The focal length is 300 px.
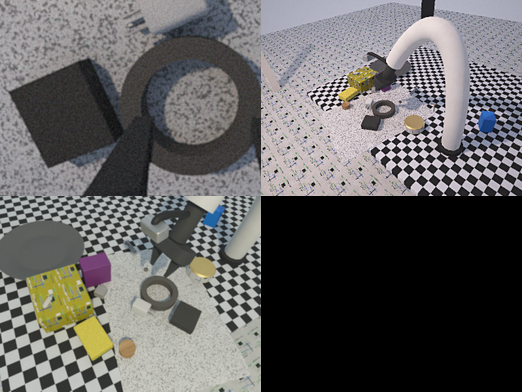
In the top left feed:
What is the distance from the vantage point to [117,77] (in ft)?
0.837

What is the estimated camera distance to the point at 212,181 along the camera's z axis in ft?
0.840

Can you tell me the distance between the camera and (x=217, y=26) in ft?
0.733

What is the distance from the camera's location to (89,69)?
248 mm
